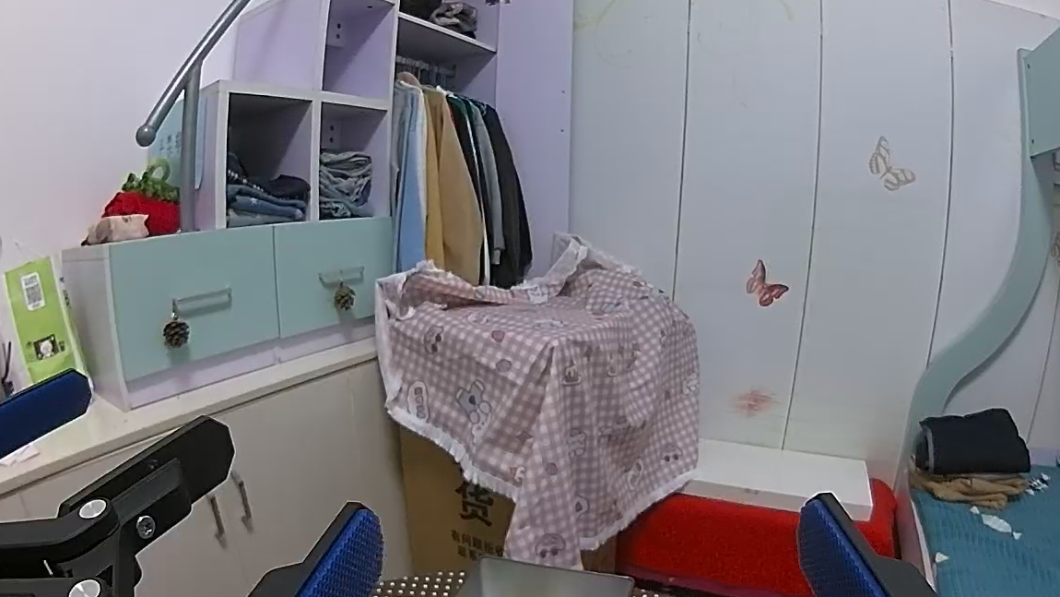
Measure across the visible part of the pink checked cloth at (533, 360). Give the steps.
True span ≈ 72.5 cm
Opposite edges: (470, 284), (652, 503)
Apparent span = √((652 - 470)² + (503 - 284)²) = 285 px
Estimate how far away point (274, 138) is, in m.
1.12
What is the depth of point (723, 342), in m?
1.70
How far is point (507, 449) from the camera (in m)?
1.09
